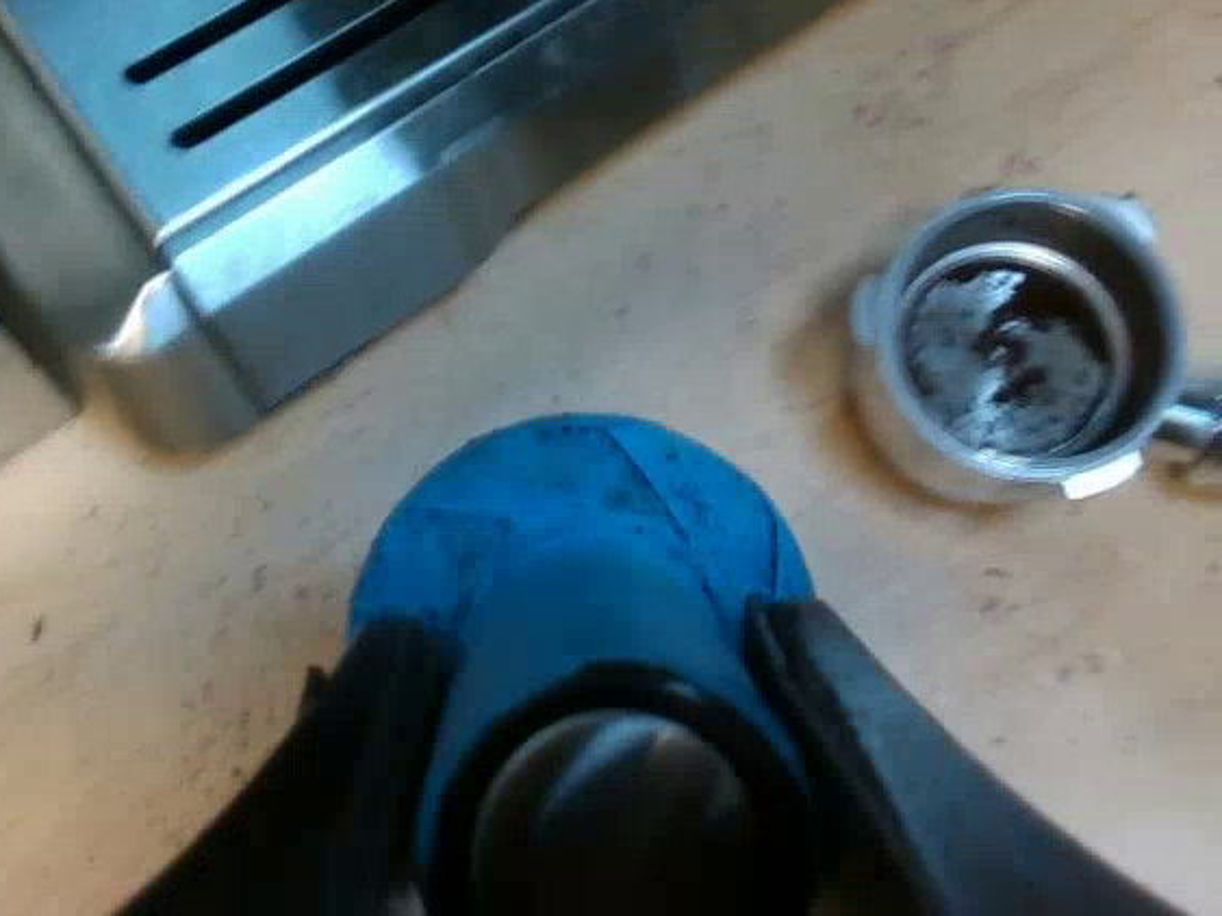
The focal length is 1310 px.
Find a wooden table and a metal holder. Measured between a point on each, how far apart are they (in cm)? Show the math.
Wooden table: pixel (51, 697), depth ≈ 26.9 cm
Metal holder: pixel (880, 363), depth ≈ 26.2 cm
Offset in the image plane ≈ 18.0 cm
Depth offset = 26.9 - 26.2 = 0.7 cm
Straight-line distance = √(offset in the image plane² + depth offset²) = √(18.0² + 0.7²) = 18.0 cm
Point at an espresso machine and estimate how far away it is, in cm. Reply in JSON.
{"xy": [333, 113], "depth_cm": 24.6}
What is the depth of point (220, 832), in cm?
8.2
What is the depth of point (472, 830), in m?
0.08
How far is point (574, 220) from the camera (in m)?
0.31
